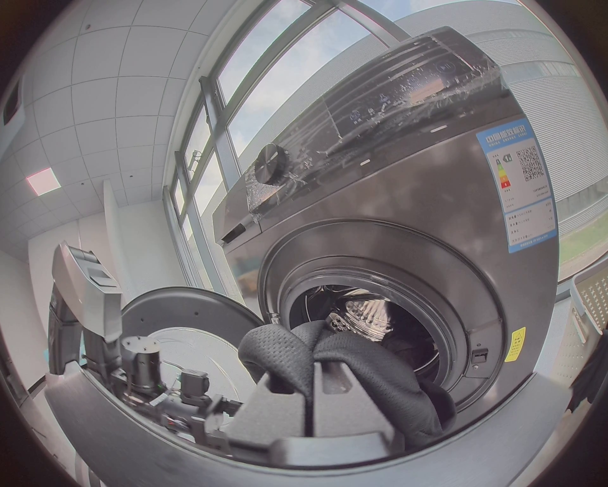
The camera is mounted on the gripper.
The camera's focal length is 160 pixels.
**What distance is point x=218, y=129 from the camera at?
(A) 131 cm (B) 73 cm**
(A)

**Hey, which is nearer the camera, point x=436, y=265 or point x=308, y=185?
(A) point x=308, y=185 (B) point x=436, y=265**
(B)

**Less than 50 cm from the camera: is that where point x=435, y=364 is?
(A) Yes (B) No**
(A)

**Estimate the camera's range to point x=442, y=330.
(A) 31 cm (B) 14 cm**
(B)

**How far is point x=224, y=174 from where the picture was taken?
(A) 211 cm (B) 77 cm (C) 127 cm**
(C)

**camera to point x=410, y=342 distance pls
(A) 32 cm (B) 15 cm**
(A)

